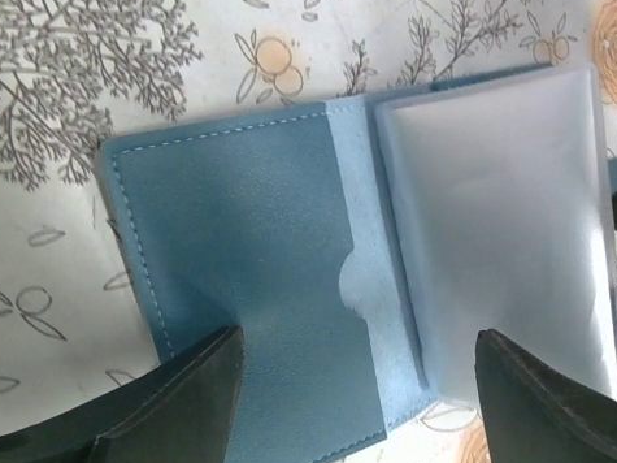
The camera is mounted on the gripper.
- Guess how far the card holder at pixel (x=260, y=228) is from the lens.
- 15.1 cm
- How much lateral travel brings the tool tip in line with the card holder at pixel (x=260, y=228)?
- left: 2.7 cm
